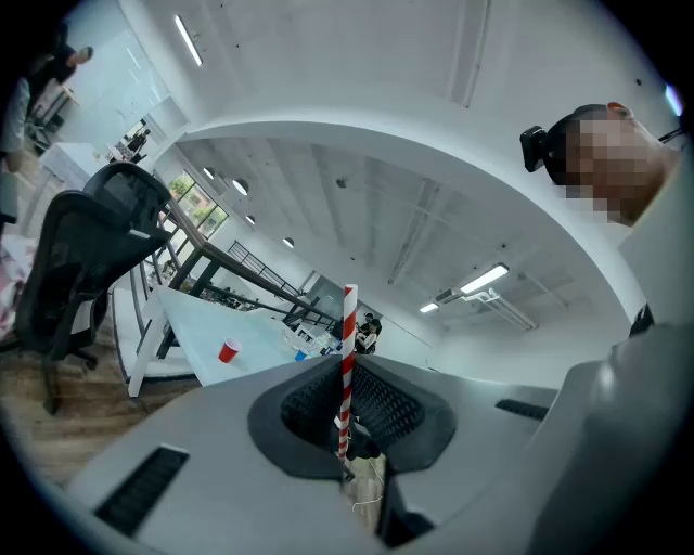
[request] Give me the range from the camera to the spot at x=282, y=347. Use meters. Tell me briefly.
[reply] Close to 1.06 m.
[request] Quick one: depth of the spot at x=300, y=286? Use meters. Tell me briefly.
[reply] Estimated at 6.34 m.
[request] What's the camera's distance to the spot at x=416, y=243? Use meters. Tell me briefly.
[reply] Roughly 3.79 m from the viewpoint.
